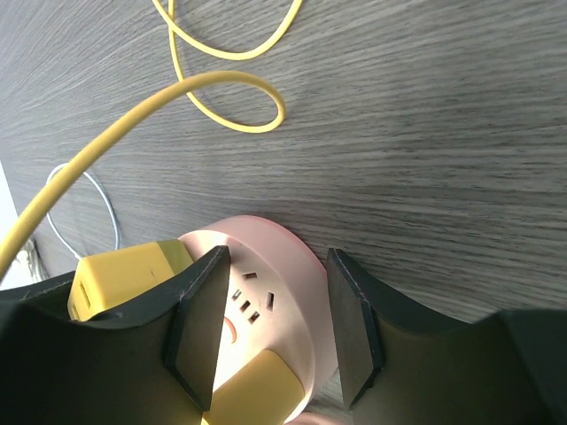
Suppose the frame were flipped horizontally; would the yellow charger block at pixel (111, 278) then be leftward of the socket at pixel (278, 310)?
no
If the camera image is displayed rotated a half-turn, which side, left or right, would the yellow charger block at pixel (111, 278) be on relative to the socket?
right
